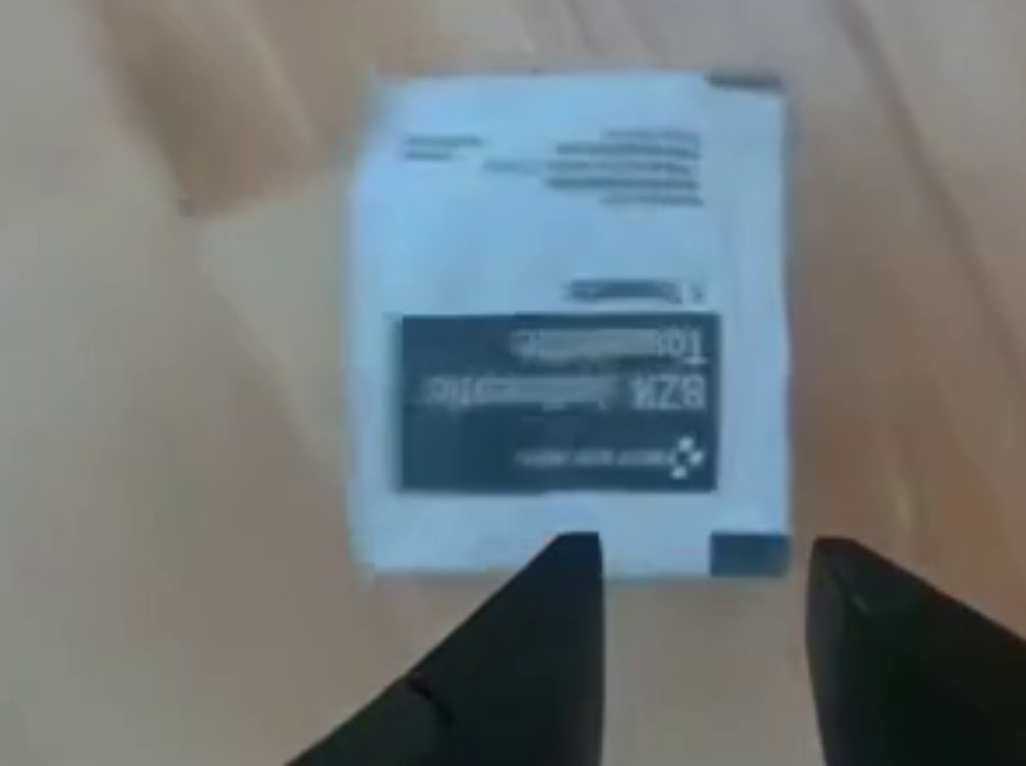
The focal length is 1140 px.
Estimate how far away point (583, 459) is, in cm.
12.8
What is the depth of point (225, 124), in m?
0.125
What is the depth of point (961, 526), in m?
0.132
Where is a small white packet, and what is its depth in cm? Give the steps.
Location: (572, 358)
Endpoints: (348, 325), (786, 325)
Span in the image = 786 - 348 = 438 px
Real span ≈ 4.9 cm
Distance from the camera = focal length × real span / span in the image = 1140 × 4.9 / 438 = 12.8 cm
